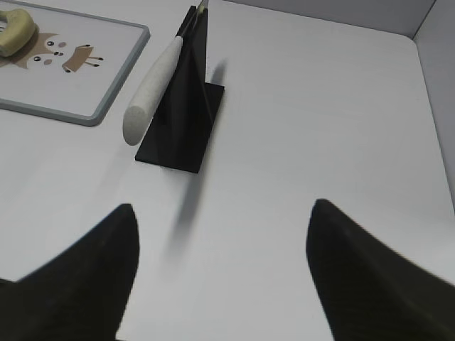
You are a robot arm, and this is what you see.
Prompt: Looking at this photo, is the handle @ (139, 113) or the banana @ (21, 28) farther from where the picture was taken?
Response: The banana lies farther out.

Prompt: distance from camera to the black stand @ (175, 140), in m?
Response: I'd say 0.386 m.

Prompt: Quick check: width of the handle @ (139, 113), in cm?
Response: I'd put it at 2.1 cm.

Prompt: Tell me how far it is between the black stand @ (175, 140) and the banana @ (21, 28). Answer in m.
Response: It's about 0.313 m.

